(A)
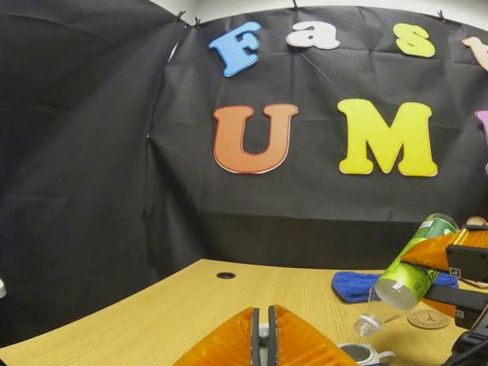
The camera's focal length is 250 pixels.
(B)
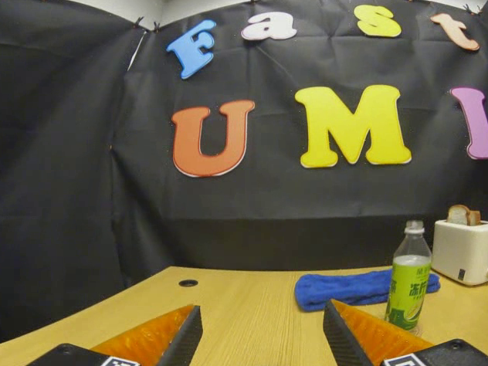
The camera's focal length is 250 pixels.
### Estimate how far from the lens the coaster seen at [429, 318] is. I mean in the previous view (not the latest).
Approximately 0.282m

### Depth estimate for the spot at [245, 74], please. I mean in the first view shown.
Approximately 0.914m

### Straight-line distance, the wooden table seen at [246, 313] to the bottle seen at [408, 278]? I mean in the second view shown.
Approximately 0.300m

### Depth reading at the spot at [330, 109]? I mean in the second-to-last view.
Approximately 0.760m

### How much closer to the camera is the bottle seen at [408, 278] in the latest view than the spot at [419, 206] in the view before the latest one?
0.356m

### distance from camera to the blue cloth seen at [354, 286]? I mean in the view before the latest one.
Approximately 0.446m

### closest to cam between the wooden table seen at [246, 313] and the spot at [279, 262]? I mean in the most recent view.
The wooden table seen at [246, 313]

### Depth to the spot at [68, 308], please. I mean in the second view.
Approximately 0.577m

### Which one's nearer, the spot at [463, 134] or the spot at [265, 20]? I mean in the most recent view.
The spot at [463, 134]

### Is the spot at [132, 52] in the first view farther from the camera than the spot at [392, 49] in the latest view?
Yes

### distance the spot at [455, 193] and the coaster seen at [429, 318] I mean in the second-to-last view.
Approximately 0.501m

